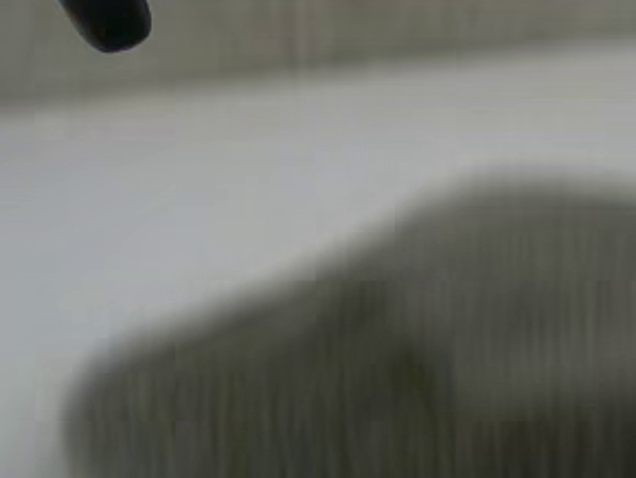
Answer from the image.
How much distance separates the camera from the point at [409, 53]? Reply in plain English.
Somewhere near 71.8 centimetres.

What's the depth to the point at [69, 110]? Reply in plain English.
I'd estimate 66.9 centimetres.

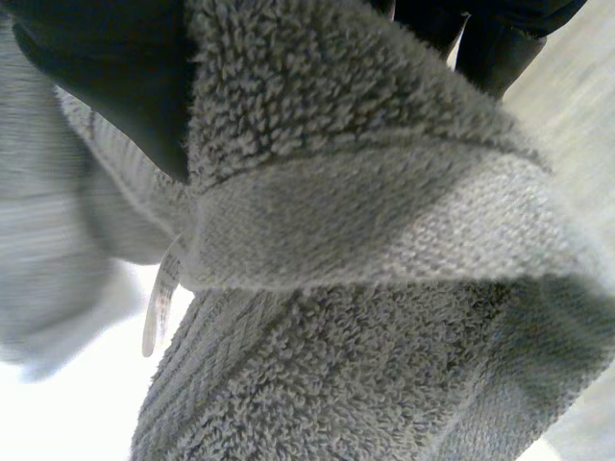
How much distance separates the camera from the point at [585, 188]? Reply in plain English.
Somewhere near 54.6 centimetres.

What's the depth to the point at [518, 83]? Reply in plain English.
I'd estimate 58.8 centimetres.

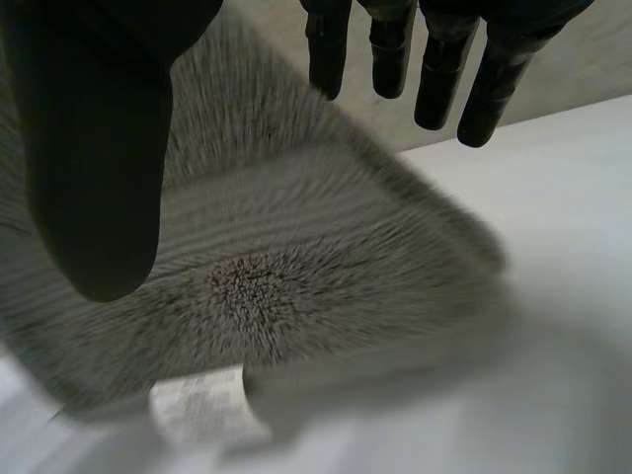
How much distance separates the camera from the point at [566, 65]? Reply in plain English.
Somewhere near 54.0 centimetres.

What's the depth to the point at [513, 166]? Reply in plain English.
I'd estimate 45.8 centimetres.

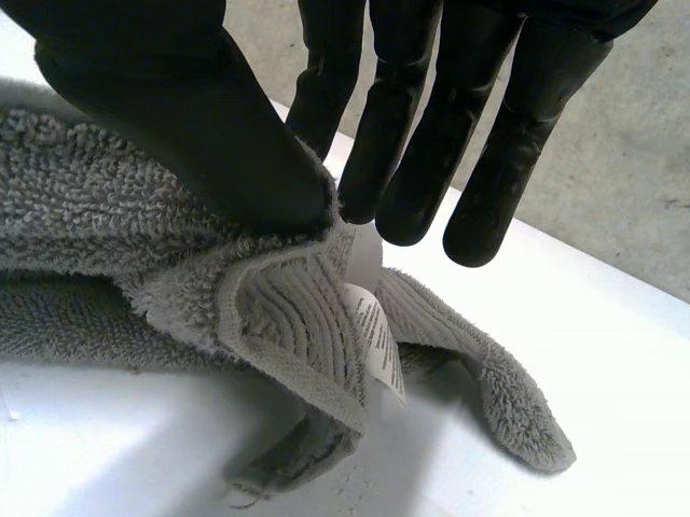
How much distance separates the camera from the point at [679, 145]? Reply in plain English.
Somewhere near 52.6 centimetres.

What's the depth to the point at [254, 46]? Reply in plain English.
I'd estimate 76.9 centimetres.

